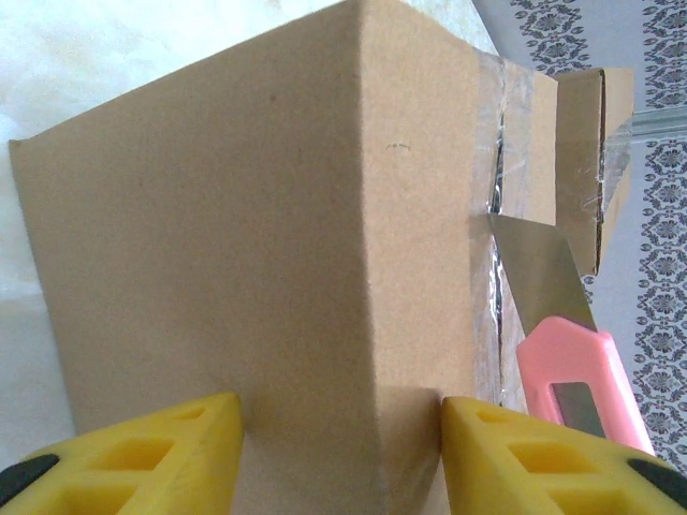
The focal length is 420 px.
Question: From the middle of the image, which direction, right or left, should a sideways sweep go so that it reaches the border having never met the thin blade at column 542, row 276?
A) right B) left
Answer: B)

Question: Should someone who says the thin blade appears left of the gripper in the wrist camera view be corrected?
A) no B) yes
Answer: B)

